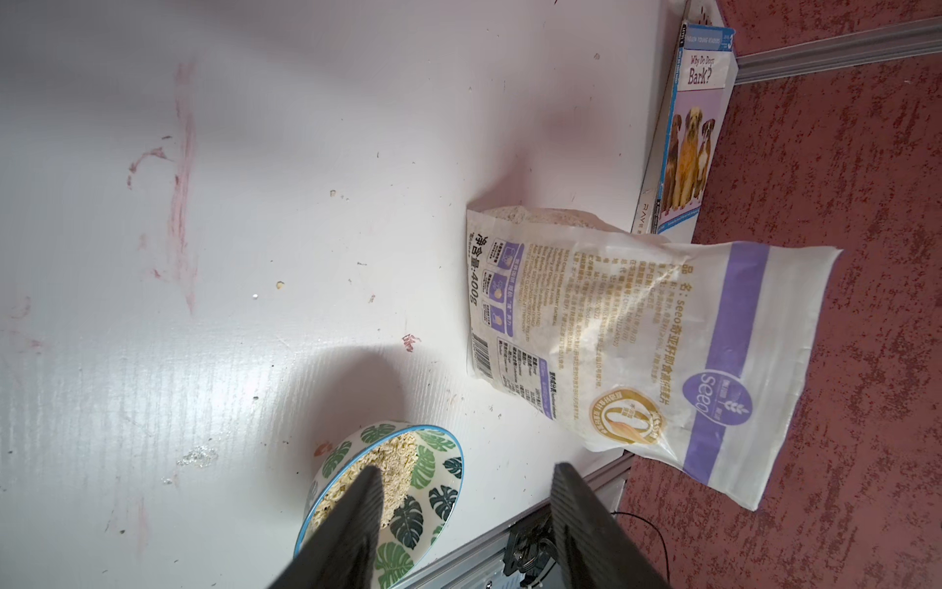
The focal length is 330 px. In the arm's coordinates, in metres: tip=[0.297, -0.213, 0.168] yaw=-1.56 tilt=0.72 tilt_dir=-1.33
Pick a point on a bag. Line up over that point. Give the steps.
Bag: pixel (652, 340)
Going straight down, the gripper lands at: (306, 316)
Offset right in the image ≈ 0.142 m
Offset up in the image ≈ -0.006 m
Image right, in the arm's axes = (cos(yaw), sin(yaw)) = (cos(-1.56), sin(-1.56)) = (0.011, -1.000)
Image up, in the arm's axes = (-sin(yaw), cos(yaw)) = (1.000, 0.011)
Move = offset right * image right + offset up * image up = 0.142 * (0.011, -1.000) + (-0.006) * (1.000, 0.011) = (-0.004, -0.142) m
Goal = tip + move = (0.297, -0.213) + (-0.004, -0.142) = (0.293, -0.355) m
Length of the move = sqrt((-0.004)^2 + (-0.142)^2) = 0.142 m
Lined up to begin with (within 0.02 m)? 0.142 >= 0.02, so no
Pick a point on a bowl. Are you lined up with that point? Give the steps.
Bowl: pixel (410, 534)
Going straight down, the gripper lands at: (306, 316)
Offset right in the image ≈ 0.039 m
Offset up in the image ≈ -0.169 m
Image right, in the arm's axes = (cos(yaw), sin(yaw)) = (cos(-1.56), sin(-1.56)) = (0.011, -1.000)
Image up, in the arm's axes = (-sin(yaw), cos(yaw)) = (1.000, 0.011)
Move = offset right * image right + offset up * image up = 0.039 * (0.011, -1.000) + (-0.169) * (1.000, 0.011) = (-0.169, -0.041) m
Goal = tip + move = (0.297, -0.213) + (-0.169, -0.041) = (0.128, -0.254) m
Length of the move = sqrt((-0.169)^2 + (-0.041)^2) = 0.174 m
Lined up (within 0.02 m)? 0.174 >= 0.02, so no
